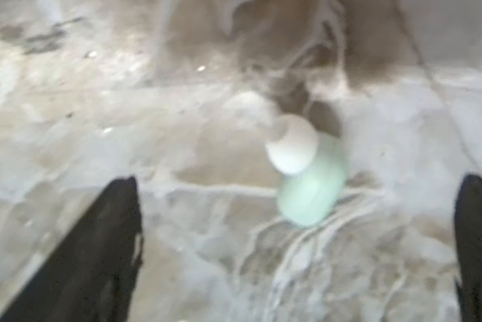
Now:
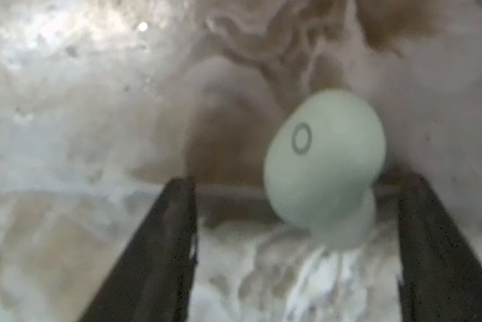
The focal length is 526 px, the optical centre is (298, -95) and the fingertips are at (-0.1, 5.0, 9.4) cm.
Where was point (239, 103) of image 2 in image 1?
[259, 125]
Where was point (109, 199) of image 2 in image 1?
[155, 194]
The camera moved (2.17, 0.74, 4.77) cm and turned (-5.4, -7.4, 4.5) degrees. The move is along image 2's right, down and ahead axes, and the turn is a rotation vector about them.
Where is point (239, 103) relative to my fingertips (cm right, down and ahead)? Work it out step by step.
Same point in image 1: (259, 125)
Lens distortion: small
Without the rotation = (259, 125) rotated by (5.4, 7.4, -4.5) degrees = (342, 69)
Shift in x = 342 − 239 = 103 px
Pixels from centre = 342 − 298 = 44 px
Depth = (focal length × move right − pixels from centre × move ahead) ÷ shift = (526 × 2.17 − 44 × 4.77) ÷ 103 = (1141.42 − 209.88) ÷ 103 = 931.54 ÷ 103 = 9.0 cm
Right of the camera ≈ -1.0 cm
Down from the camera ≈ 3.2 cm
From the fingertips = (right, down, depth) − fingertips = (-1.0, 3.2, 9.0) − (-0.1, 5.0, 9.4) = (-0.9, -1.8, -0.4) cm
Is that point where the fingertips would close? no
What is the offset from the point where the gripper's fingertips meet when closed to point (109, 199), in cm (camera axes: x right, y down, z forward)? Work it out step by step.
Same point in image 1: (155, 194)
Lens distortion: small
Without the rotation = (155, 194) rotated by (5.4, 7.4, -4.5) degrees = (250, 134)
Shift in x = 250 − 109 = 141 px
Pixels from centre = 250 − 298 = -48 px
Depth = (focal length × move right − pixels from centre × move ahead) ÷ shift = (526 × 2.17 − (-48) × 4.77) ÷ 141 = (1141.42 − (-228.96)) ÷ 141 = 1370.38 ÷ 141 = 9.7 cm
Right of the camera ≈ -3.5 cm
Down from the camera ≈ 5.1 cm
From the fingertips = (right, down, depth) − fingertips = (-3.5, 5.1, 9.7) − (-0.1, 5.0, 9.4) = (-3.4, 0.1, 0.3) cm
Is that point where the fingertips would close? maybe
